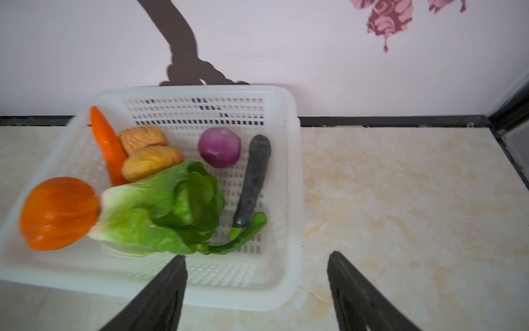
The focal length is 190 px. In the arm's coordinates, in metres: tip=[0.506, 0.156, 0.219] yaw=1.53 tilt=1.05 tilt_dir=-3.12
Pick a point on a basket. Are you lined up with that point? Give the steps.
Basket: at (241, 283)
Spot straight below the gripper: (269, 278)
Error right in the image ≈ -0.026 m
Error up in the image ≈ -0.006 m
Image right, in the arm's axes = (cos(yaw), sin(yaw)) = (cos(1.53), sin(1.53)) = (0.041, 0.999)
Image up, in the arm's axes = (-sin(yaw), cos(yaw)) = (-0.999, 0.041)
Move = error right * image right + error up * image up = -0.026 * (0.041, 0.999) + (-0.006) * (-0.999, 0.041) = (0.005, -0.026) m
Target = tip + move = (0.506, 0.156) + (0.005, -0.026) = (0.511, 0.130) m
Distance to move = sqrt(0.005^2 + (-0.026)^2) = 0.026 m
Lined up (within 0.02 m)? 0.026 >= 0.02, so no
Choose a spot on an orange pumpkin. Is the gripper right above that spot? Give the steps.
Orange pumpkin: at (61, 205)
Spot straight below the gripper: (269, 278)
Error right in the image ≈ -0.229 m
Error up in the image ≈ 0.065 m
Image right, in the arm's axes = (cos(yaw), sin(yaw)) = (cos(1.53), sin(1.53)) = (0.041, 0.999)
Image up, in the arm's axes = (-sin(yaw), cos(yaw)) = (-0.999, 0.041)
Move = error right * image right + error up * image up = -0.229 * (0.041, 0.999) + 0.065 * (-0.999, 0.041) = (-0.074, -0.226) m
Target = tip + move = (0.506, 0.156) + (-0.074, -0.226) = (0.432, -0.070) m
Distance to move = sqrt((-0.074)^2 + (-0.226)^2) = 0.238 m
Lined up (within 0.02 m)? 0.238 >= 0.02, so no
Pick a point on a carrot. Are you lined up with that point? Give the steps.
Carrot: at (109, 143)
Spot straight below the gripper: (269, 278)
Error right in the image ≈ -0.251 m
Error up in the image ≈ 0.177 m
Image right, in the arm's axes = (cos(yaw), sin(yaw)) = (cos(1.53), sin(1.53)) = (0.041, 0.999)
Image up, in the arm's axes = (-sin(yaw), cos(yaw)) = (-0.999, 0.041)
Move = error right * image right + error up * image up = -0.251 * (0.041, 0.999) + 0.177 * (-0.999, 0.041) = (-0.187, -0.243) m
Target = tip + move = (0.506, 0.156) + (-0.187, -0.243) = (0.319, -0.087) m
Distance to move = sqrt((-0.187)^2 + (-0.243)^2) = 0.307 m
Lined up (within 0.02 m)? 0.307 >= 0.02, so no
